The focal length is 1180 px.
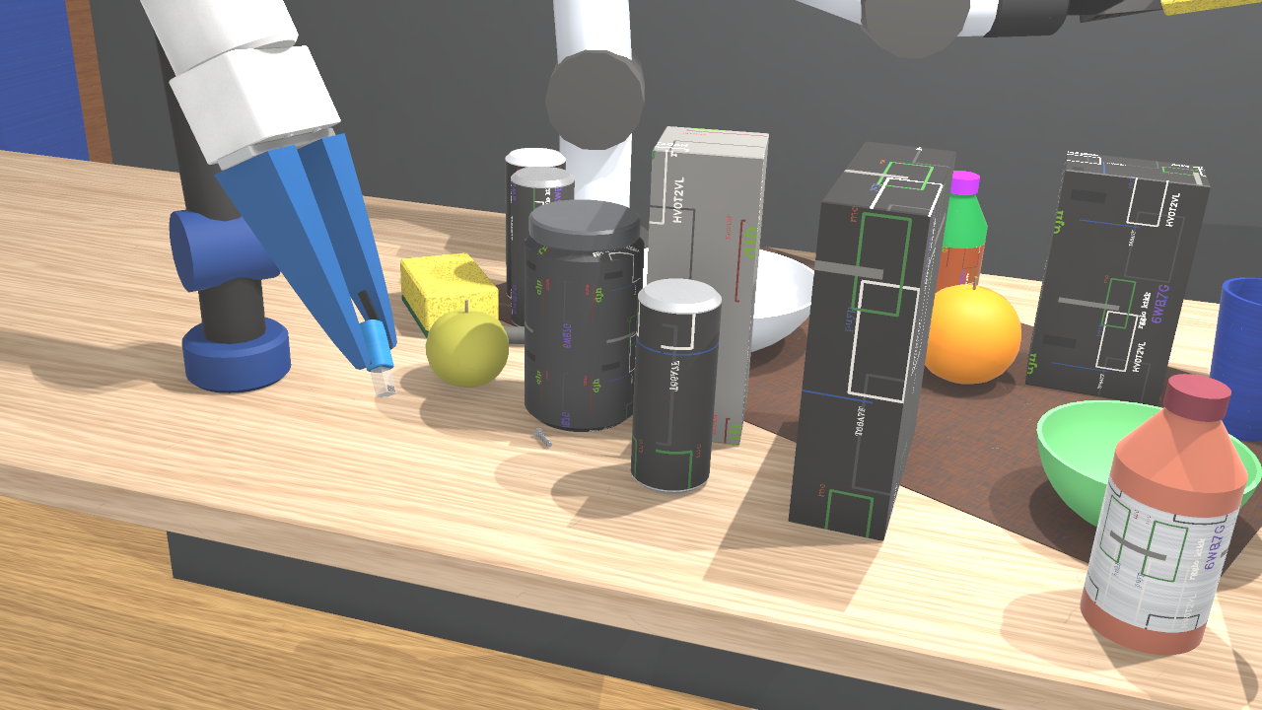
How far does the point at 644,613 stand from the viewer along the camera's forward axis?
680 millimetres

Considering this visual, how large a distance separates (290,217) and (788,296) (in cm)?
53.4

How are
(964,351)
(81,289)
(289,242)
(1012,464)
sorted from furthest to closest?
(81,289) → (964,351) → (1012,464) → (289,242)

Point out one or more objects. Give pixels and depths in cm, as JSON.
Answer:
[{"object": "sponge", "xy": [445, 287], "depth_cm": 99.8}, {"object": "box", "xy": [869, 335], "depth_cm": 68.4}]

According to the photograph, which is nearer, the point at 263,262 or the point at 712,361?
the point at 712,361

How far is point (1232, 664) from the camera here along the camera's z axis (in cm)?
63.5

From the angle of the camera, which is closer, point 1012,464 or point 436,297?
point 1012,464

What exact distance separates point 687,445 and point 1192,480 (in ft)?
0.968

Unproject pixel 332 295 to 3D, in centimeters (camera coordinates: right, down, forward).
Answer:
(-15.6, -3.1, 62.0)

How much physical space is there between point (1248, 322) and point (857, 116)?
27.35 inches

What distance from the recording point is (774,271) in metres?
1.057

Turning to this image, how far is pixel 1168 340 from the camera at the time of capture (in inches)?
35.48

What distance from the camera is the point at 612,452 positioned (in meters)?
0.826

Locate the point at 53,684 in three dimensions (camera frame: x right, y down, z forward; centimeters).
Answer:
(-90.0, 51.4, 184.5)

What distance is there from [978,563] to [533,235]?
359 millimetres

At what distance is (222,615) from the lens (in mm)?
2018

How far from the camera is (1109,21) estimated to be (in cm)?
133.6

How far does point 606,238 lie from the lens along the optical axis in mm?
793
